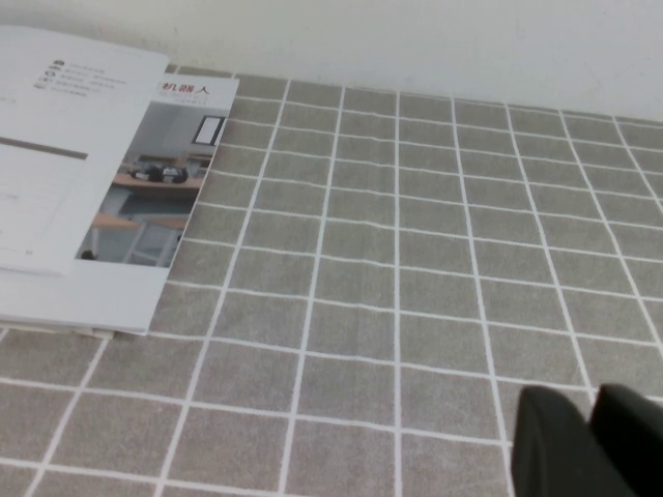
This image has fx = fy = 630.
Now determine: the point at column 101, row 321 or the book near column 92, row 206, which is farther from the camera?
The book near column 92, row 206

